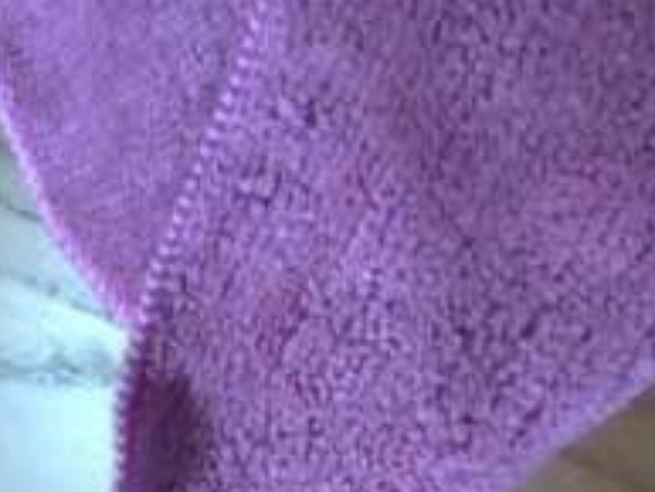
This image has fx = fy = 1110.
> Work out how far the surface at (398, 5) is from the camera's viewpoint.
15.7 cm.
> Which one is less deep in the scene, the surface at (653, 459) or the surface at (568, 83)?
The surface at (568, 83).
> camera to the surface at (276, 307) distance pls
17.3 cm.
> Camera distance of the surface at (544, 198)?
15.7 cm.
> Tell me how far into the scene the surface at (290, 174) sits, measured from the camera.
16.7 cm.
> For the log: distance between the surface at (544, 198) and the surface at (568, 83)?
1.6 cm.
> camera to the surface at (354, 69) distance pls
16.2 cm.
